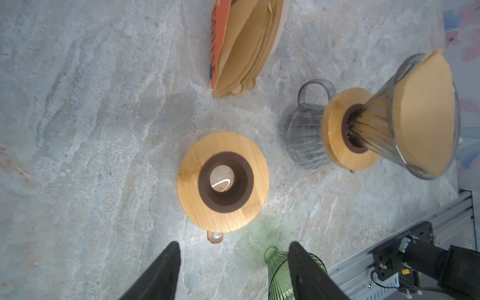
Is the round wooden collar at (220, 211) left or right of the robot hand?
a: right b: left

b

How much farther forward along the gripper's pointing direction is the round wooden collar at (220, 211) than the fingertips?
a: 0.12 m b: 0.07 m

b

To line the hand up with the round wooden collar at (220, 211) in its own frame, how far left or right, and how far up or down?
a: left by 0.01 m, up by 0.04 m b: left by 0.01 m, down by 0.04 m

b

